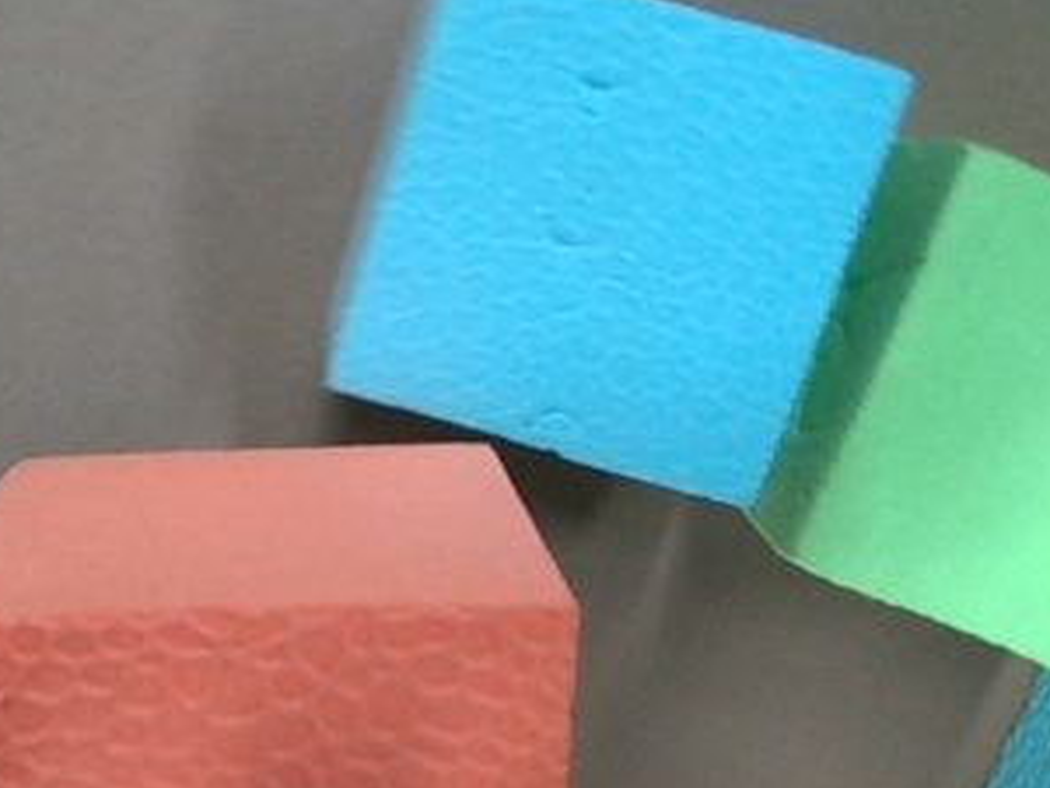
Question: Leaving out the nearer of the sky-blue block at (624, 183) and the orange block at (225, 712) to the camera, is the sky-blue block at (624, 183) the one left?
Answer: yes

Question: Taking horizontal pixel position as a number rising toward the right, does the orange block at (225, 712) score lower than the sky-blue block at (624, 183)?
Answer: yes

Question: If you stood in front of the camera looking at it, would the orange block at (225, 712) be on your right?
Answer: yes

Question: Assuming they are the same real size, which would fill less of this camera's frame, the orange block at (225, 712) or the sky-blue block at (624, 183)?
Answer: the sky-blue block

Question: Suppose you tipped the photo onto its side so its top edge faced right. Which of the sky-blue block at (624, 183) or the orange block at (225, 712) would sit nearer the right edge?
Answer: the sky-blue block

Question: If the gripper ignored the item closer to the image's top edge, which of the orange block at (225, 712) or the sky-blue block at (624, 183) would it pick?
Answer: the orange block

